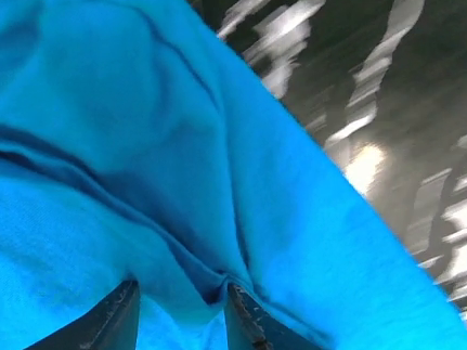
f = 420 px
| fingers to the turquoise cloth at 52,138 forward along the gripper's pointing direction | 1.9 centimeters |
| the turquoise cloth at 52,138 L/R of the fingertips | left |
